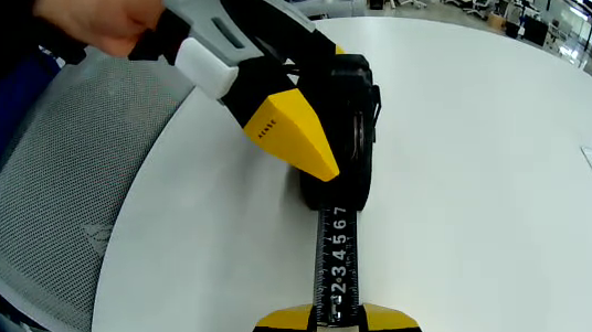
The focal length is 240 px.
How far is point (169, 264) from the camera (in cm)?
15.1
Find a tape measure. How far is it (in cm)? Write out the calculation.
Position in the image: (337, 242)
Edge pixels: (316, 266), (357, 266)
Size in the image = 357 − 316 = 41 px
Real size ≈ 2.2 cm
Depth = focal length × real size ÷ size in the image = 240 × 2.2 ÷ 41 = 12.9 cm
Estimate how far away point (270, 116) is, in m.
0.095
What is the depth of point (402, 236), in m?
0.146
